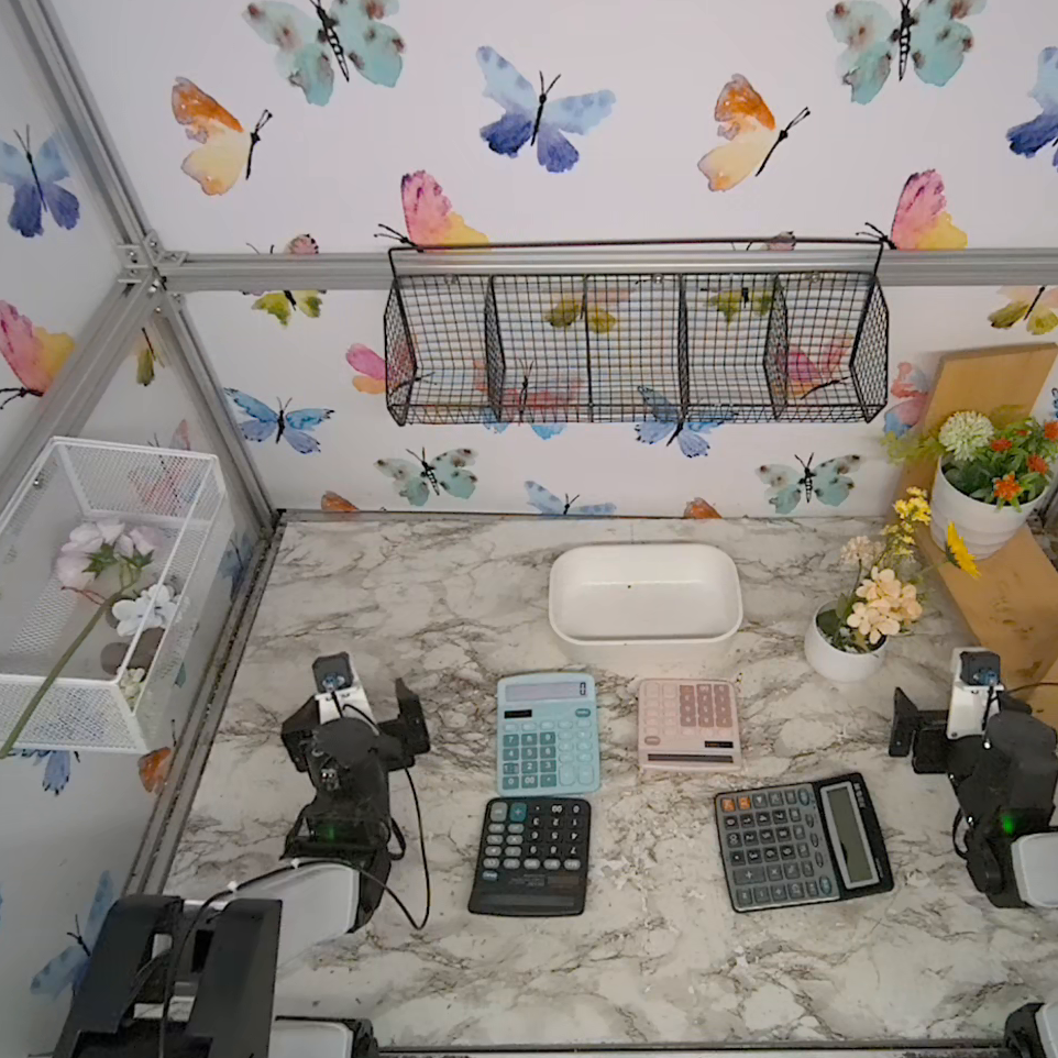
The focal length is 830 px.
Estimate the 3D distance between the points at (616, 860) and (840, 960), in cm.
25.0
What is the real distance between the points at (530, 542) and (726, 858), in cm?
53.7
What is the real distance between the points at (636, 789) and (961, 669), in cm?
38.0
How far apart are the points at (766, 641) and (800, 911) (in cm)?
35.0
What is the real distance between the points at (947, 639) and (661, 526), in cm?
42.5
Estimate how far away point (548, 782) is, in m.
0.95
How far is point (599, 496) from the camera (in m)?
1.25
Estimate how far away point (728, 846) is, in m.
0.91
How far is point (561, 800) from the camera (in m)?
0.93
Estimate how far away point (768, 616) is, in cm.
112.6
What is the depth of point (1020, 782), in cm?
70.7
